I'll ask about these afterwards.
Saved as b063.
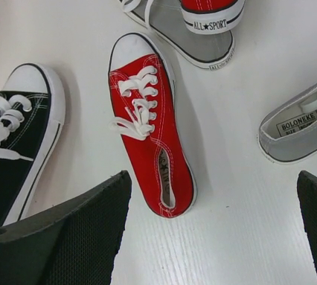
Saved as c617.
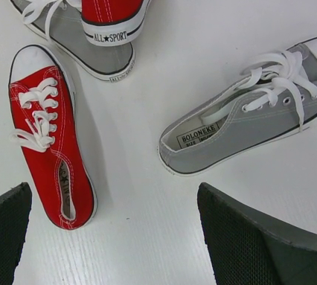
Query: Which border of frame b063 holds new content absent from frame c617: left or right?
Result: left
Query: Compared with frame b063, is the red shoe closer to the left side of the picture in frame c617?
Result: yes
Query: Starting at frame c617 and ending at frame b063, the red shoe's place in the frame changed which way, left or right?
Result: right
